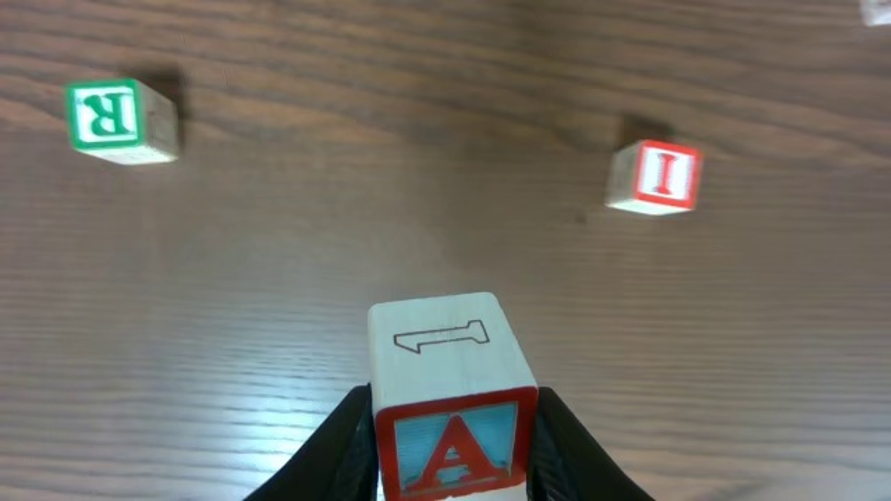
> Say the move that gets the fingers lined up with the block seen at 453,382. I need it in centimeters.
right 0.2, up 1.6
